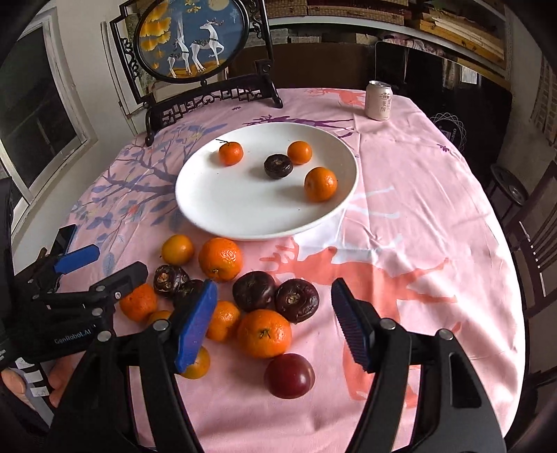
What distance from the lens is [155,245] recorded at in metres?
0.259

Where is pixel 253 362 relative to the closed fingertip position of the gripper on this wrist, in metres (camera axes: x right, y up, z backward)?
(-0.020, -0.083, -0.034)

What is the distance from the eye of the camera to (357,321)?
7.8 cm

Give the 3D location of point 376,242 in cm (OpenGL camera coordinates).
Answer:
(11.4, -1.7, -22.3)

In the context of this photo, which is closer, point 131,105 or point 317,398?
point 317,398

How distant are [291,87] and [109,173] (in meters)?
1.026

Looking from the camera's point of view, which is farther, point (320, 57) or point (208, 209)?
point (320, 57)

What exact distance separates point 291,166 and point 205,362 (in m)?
0.259

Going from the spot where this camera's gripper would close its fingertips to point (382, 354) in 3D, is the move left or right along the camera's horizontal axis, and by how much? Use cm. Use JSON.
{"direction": "right", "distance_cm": 3.7}

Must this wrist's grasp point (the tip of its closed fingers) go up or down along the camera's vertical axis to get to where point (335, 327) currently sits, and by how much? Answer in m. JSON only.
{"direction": "down", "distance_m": 0.054}

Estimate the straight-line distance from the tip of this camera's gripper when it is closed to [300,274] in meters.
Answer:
0.091

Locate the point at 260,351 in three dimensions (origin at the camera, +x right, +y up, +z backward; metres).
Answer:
(-0.011, -0.095, -0.145)

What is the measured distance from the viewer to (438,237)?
21.2 cm

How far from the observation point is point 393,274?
0.195 meters

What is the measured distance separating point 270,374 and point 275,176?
0.243m

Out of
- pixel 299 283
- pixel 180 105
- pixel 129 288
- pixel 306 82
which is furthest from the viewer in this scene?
pixel 306 82

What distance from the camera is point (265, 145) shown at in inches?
14.16

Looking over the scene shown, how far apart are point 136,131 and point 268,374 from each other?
1699 mm

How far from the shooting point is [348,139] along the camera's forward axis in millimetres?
354

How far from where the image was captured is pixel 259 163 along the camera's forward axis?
331mm

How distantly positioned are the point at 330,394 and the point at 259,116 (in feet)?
1.746

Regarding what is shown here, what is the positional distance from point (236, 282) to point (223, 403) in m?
0.120

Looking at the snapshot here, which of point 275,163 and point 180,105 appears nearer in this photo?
point 275,163

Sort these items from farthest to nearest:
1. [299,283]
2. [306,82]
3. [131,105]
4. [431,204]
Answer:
[131,105]
[306,82]
[431,204]
[299,283]

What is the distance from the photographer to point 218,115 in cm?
51.6

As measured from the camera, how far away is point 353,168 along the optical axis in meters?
0.263

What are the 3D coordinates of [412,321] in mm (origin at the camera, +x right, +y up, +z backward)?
(133, -90, -162)
